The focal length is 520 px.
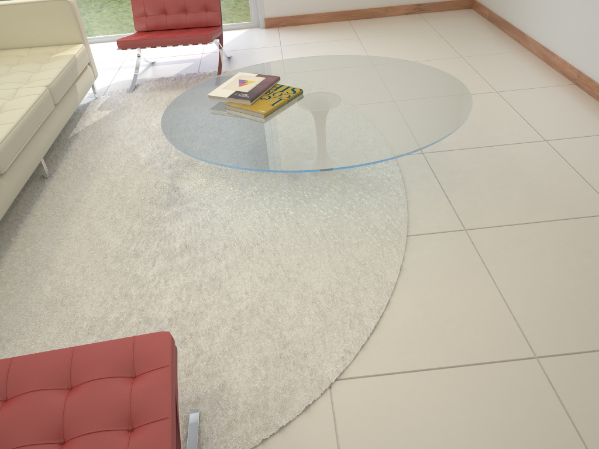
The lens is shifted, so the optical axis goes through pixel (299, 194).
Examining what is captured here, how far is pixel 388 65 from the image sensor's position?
2929mm

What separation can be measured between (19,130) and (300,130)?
55.6 inches

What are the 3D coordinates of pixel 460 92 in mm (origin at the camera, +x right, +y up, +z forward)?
(798, 505, 2564)

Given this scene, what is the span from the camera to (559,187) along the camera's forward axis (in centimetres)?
253

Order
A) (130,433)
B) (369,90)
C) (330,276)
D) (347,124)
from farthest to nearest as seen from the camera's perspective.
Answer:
(369,90)
(347,124)
(330,276)
(130,433)

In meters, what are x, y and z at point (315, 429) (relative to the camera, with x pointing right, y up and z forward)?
(0.05, -0.72, 1.58)

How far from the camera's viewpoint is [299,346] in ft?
6.02

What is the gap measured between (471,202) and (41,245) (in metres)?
2.04

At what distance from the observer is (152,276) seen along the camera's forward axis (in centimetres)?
219

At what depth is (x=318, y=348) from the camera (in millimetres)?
1826

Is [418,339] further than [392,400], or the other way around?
[418,339]

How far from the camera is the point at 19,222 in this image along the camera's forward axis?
260 centimetres

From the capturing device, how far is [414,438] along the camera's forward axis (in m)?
1.53

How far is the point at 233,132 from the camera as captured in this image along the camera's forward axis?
2382mm

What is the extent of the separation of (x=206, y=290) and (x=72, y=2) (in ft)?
8.12

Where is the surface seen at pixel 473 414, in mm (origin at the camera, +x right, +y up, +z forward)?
(532, -673, 1582)

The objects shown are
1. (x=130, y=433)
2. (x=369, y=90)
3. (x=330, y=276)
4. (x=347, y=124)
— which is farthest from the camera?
(x=369, y=90)

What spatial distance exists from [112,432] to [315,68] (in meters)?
2.23

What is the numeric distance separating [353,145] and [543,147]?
129 cm

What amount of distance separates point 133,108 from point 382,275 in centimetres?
239

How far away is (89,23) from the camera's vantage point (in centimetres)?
501

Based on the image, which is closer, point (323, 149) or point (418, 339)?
point (418, 339)
